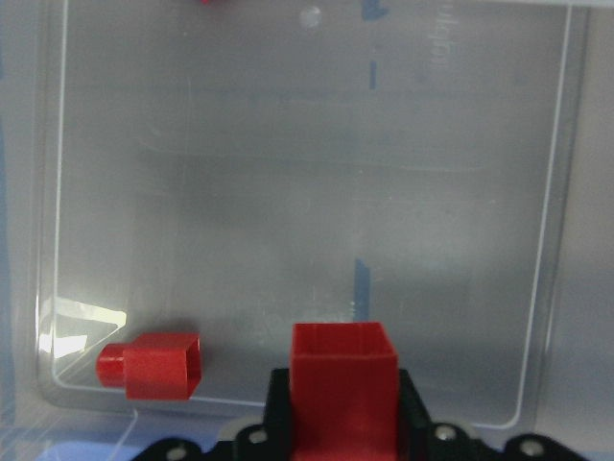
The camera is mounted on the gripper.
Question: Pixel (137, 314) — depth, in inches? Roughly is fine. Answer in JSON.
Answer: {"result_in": 11}

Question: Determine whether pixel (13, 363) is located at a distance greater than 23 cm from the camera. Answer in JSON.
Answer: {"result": true}

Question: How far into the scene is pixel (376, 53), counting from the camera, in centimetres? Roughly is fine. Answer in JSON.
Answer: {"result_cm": 27}

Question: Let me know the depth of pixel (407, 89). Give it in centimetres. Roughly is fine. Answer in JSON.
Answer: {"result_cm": 27}

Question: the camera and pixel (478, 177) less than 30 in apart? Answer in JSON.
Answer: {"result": true}

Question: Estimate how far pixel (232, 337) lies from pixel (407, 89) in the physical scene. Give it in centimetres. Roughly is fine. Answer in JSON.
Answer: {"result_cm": 19}

